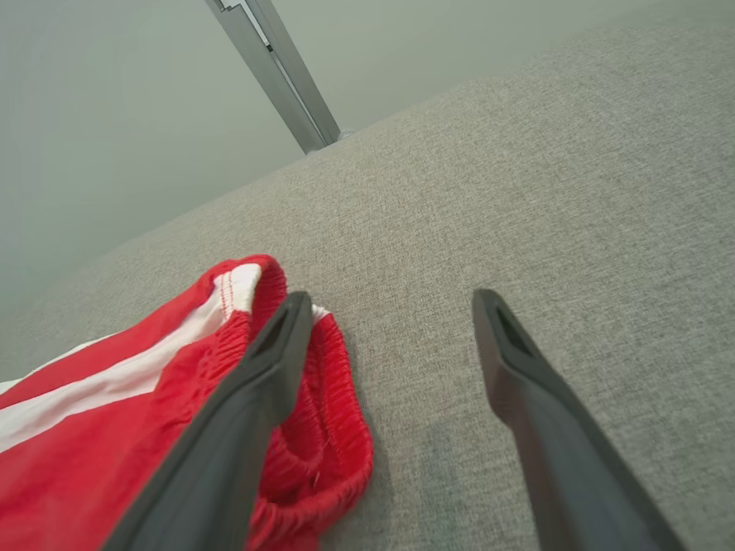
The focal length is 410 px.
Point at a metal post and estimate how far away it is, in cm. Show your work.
Pixel: (271, 57)
Edges: (248, 66), (290, 38)
Size in the image = √((290 - 248)² + (66 - 38)²) = 50 px
Physical size ≈ 6.7 cm
Distance = focal length · physical size / size in the image = 410 · 6.7 / 50 = 54.9 cm
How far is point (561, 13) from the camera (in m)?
0.540
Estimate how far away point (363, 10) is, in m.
0.512
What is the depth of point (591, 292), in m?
0.151
